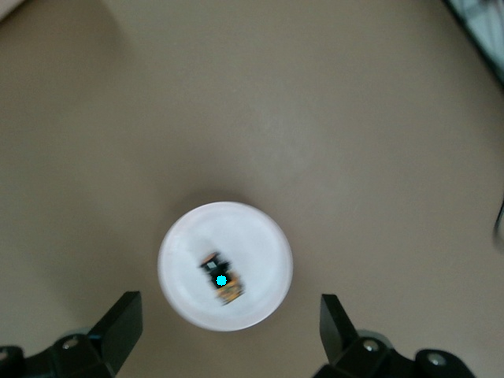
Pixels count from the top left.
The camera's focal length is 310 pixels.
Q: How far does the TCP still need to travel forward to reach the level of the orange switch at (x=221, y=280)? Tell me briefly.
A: The orange switch at (x=221, y=280): 24.0 cm.
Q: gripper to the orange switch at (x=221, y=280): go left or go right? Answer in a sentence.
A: I'd say left.
